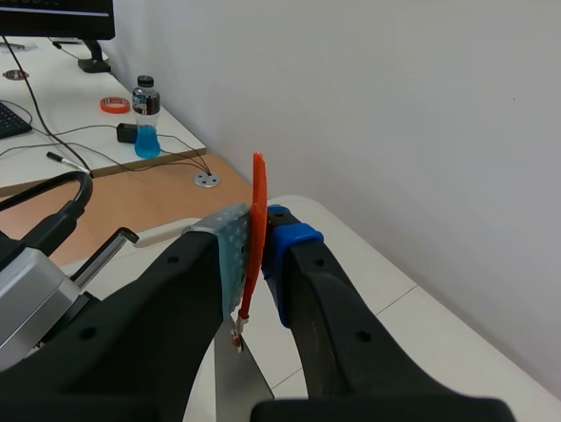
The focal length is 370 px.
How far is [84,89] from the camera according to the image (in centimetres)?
132.8

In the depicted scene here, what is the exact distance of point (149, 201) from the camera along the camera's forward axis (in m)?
0.946

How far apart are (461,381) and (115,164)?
94.1 centimetres

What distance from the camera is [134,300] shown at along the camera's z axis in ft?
0.240

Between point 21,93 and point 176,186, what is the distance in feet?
2.224

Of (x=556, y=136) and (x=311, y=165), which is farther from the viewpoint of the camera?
(x=311, y=165)

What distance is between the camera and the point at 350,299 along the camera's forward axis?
0.076m

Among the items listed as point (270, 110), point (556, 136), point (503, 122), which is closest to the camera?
point (556, 136)

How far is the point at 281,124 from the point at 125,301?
0.869 m

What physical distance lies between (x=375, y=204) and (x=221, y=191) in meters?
0.450

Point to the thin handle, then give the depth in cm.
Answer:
(257, 223), 11.6 cm

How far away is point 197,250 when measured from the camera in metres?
0.093

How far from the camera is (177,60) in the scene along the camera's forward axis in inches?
46.52

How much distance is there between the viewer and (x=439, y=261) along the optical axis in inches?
27.46

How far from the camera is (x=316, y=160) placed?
859mm

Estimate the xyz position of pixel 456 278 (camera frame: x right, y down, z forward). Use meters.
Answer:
(0.327, 0.125, 0.679)

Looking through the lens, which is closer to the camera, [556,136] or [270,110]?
[556,136]

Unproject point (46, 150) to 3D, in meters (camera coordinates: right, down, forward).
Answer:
(-0.627, -0.162, 1.006)
